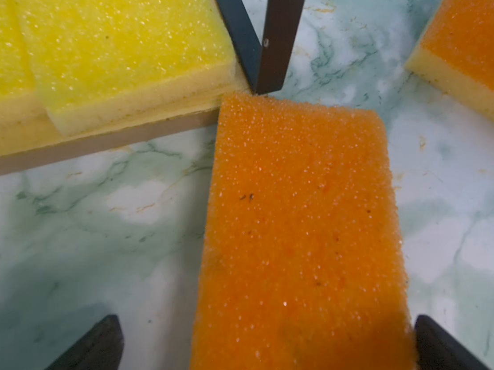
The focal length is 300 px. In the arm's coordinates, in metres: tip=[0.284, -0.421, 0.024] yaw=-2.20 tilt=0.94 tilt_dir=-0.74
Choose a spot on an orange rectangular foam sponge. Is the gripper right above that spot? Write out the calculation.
Orange rectangular foam sponge: at (303, 364)
Spot straight below the gripper: (262, 332)
Offset right in the picture ≈ 0.010 m
Offset up in the picture ≈ -0.007 m
Picture right, in the arm's axes = (cos(yaw), sin(yaw)) = (cos(-2.20), sin(-2.20)) = (-0.589, -0.808)
Picture up, in the arm's axes = (-sin(yaw), cos(yaw)) = (0.808, -0.589)
Move = offset right · picture right + offset up · picture up = 0.010 · (-0.589, -0.808) + (-0.007) · (0.808, -0.589) = (-0.012, -0.004) m
New position = tip + move = (0.284, -0.421) + (-0.012, -0.004) = (0.272, -0.425) m
Length of the move = √((-0.012)² + (-0.004)²) = 0.013 m
Lined up (within 0.02 m)? 0.013 < 0.02, so yes
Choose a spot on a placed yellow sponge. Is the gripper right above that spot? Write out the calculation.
Placed yellow sponge: at (128, 43)
Spot straight below the gripper: (262, 332)
Offset right in the picture ≈ -0.051 m
Offset up in the picture ≈ 0.088 m
Picture right, in the arm's axes = (cos(yaw), sin(yaw)) = (cos(-2.20), sin(-2.20)) = (-0.589, -0.808)
Picture up, in the arm's axes = (-sin(yaw), cos(yaw)) = (0.808, -0.589)
Move = offset right · picture right + offset up · picture up = -0.051 · (-0.589, -0.808) + 0.088 · (0.808, -0.589) = (0.101, -0.011) m
New position = tip + move = (0.284, -0.421) + (0.101, -0.011) = (0.385, -0.432) m
Length of the move = √(0.101² + (-0.011)²) = 0.102 m
Lined up (within 0.02 m)? 0.102 ≥ 0.02, so no
